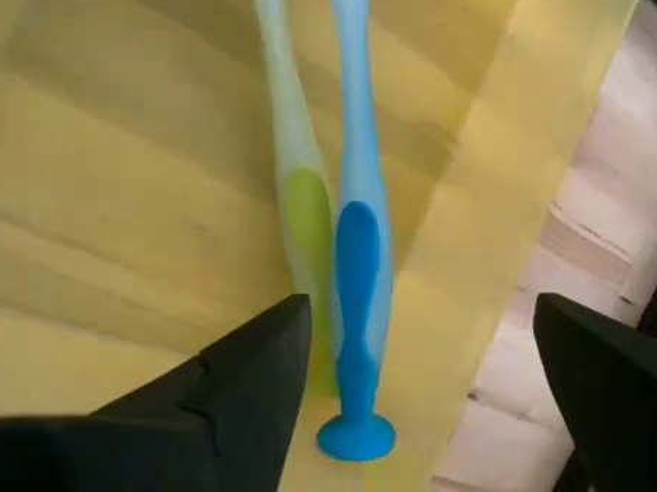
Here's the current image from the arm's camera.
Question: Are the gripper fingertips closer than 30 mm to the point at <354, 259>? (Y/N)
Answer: N.

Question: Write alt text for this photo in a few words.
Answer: Blue and green handles on a yellow surface

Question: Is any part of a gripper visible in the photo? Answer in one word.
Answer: Yes

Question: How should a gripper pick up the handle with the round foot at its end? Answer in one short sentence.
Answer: Close the jaws gently across its narrow width, keeping clear of the handle beside it.

